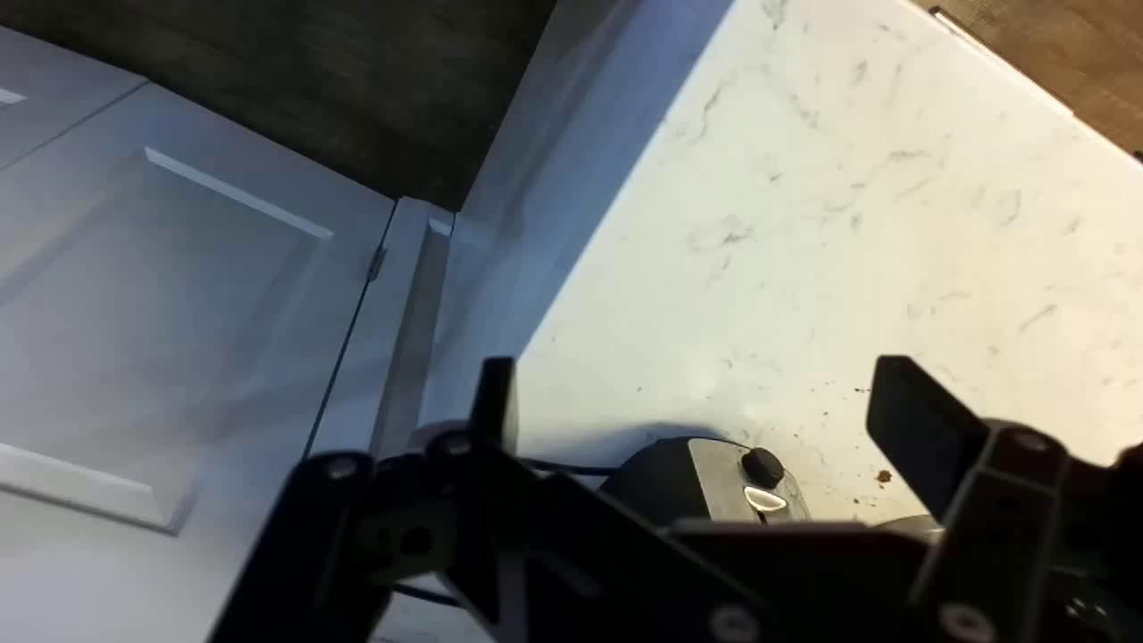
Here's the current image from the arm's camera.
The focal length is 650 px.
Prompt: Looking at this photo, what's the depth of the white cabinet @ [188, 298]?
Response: About 827 mm from the camera.

